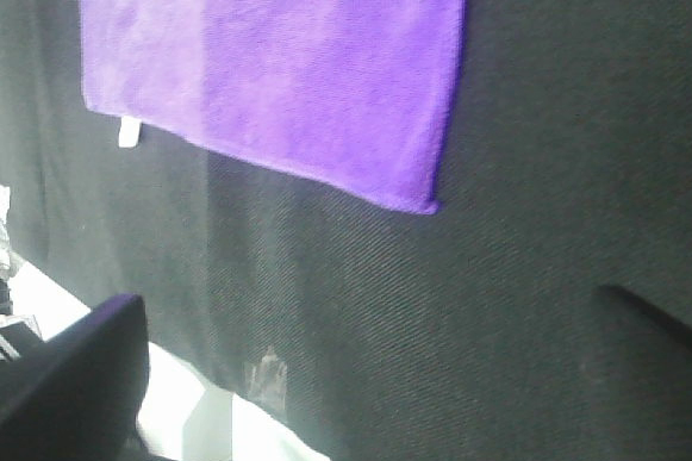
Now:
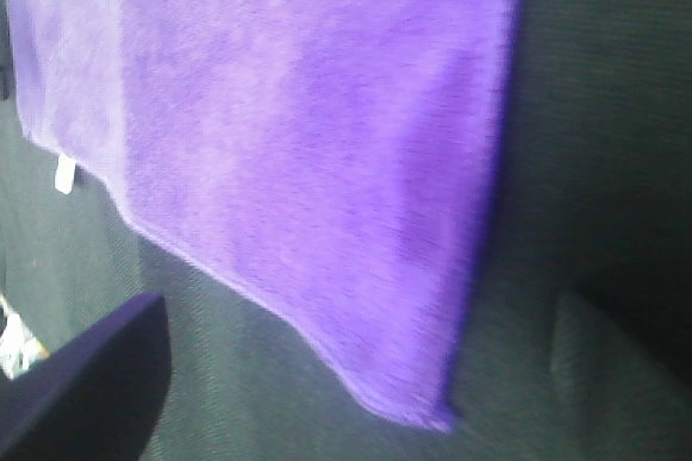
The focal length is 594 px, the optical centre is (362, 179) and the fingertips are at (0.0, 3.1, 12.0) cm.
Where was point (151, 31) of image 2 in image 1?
out of view
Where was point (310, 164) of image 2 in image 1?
[345, 68]
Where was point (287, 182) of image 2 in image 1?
[328, 84]
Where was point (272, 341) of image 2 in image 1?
[312, 207]
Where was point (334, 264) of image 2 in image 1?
[361, 131]
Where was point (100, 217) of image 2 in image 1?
[161, 162]
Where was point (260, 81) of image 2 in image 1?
[311, 19]
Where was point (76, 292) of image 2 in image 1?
[131, 237]
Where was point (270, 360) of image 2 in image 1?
[311, 221]
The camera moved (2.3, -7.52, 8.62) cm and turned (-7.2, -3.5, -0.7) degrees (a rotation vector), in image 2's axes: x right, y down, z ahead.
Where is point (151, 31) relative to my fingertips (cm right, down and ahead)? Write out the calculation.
In image 1: out of view, so can't triangulate
Depth by eye ≈ 19.7 cm
Right of the camera = (x − centre x) × depth ÷ focal length = (151 − 362) × 19.7 ÷ 594 = -7.0 cm
Down from the camera = (y − centre y) × depth ÷ focal length = (31 − 179) × 19.7 ÷ 594 = -4.9 cm
From the fingertips = (right, down, depth) − fingertips = (-7.0, -4.9, 19.7) − (0.0, 3.1, 12.0) = (-7.0, -8.0, 7.7) cm
Between the fingers? no
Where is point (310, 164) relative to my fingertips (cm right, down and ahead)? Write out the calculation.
In image 1: (345, 68)
Lens distortion: small
Without the rotation = (345, 68) rotated by (7.2, 3.5, 0.7) degrees = (383, -12)
Parallax in y = -12 − 164 = -176 px
Pixels from centre = -12 − 179 = -191 px
Depth = (focal length × move down − pixels from centre × move ahead) ÷ parallax = (594 × (-7.52) − (-191) × 8.62) ÷ (-176) = (-4466.88 − (-1646.42)) ÷ (-176) = -2820.46 ÷ (-176) = 16.0 cm
Right of the camera = (x − centre x) × depth ÷ focal length = (310 − 362) × 16.0 ÷ 594 = -1.4 cm
Down from the camera = (y − centre y) × depth ÷ focal length = (164 − 179) × 16.0 ÷ 594 = -0.4 cm
From the fingertips = (right, down, depth) − fingertips = (-1.4, -0.4, 16.0) − (0.0, 3.1, 12.0) = (-1.4, -3.5, 4.0) cm
Between the fingers? no
